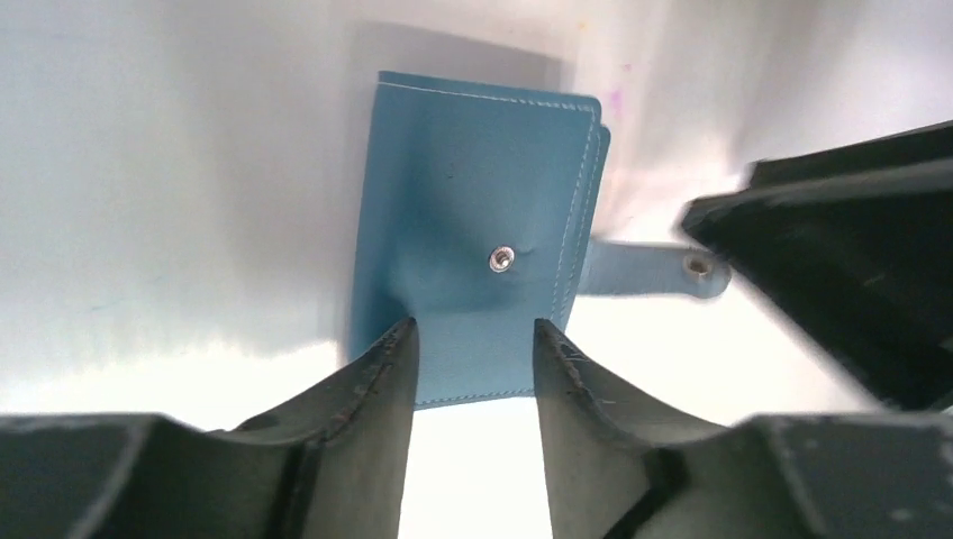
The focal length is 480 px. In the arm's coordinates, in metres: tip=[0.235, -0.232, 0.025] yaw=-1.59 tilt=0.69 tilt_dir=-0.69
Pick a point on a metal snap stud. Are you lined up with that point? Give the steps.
Metal snap stud: pixel (500, 259)
Going straight down, the gripper lands at: (467, 322)
Error right in the image ≈ 0.012 m
Error up in the image ≈ 0.020 m
Image right, in the arm's axes = (cos(yaw), sin(yaw)) = (cos(-1.59), sin(-1.59)) = (-0.019, -1.000)
Image up, in the arm's axes = (-sin(yaw), cos(yaw)) = (1.000, -0.019)
Move = error right * image right + error up * image up = 0.012 * (-0.019, -1.000) + 0.020 * (1.000, -0.019) = (0.020, -0.012) m
New position = tip + move = (0.235, -0.232) + (0.020, -0.012) = (0.255, -0.244) m
Distance to move = sqrt(0.020^2 + (-0.012)^2) = 0.023 m
Lined up (within 0.02 m)? 0.023 >= 0.02, so no
